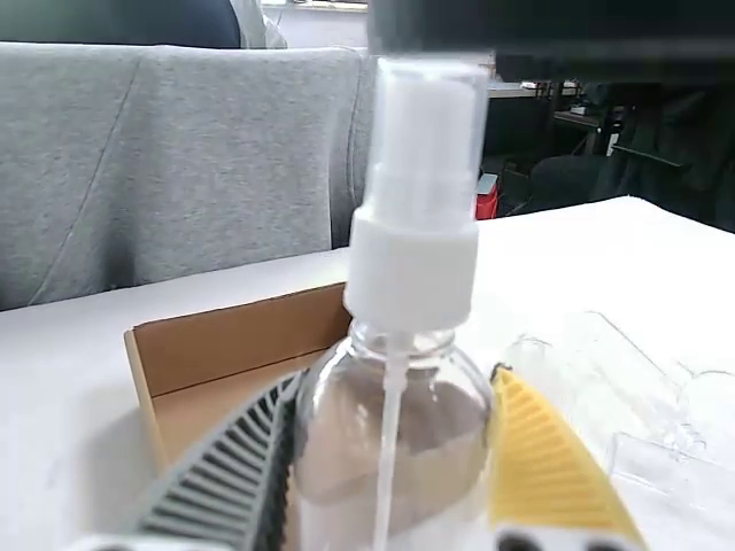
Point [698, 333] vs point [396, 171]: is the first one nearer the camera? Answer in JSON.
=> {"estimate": false}
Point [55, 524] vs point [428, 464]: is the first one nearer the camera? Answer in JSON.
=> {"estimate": false}
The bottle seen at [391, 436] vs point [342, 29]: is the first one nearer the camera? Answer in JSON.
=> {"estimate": true}
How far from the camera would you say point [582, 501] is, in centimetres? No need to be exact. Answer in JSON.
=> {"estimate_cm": 8}
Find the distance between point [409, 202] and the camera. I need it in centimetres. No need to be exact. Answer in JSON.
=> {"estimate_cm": 8}
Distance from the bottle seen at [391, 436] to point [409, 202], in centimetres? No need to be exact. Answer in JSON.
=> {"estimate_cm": 4}
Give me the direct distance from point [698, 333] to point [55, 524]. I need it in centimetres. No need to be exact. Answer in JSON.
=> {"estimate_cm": 43}
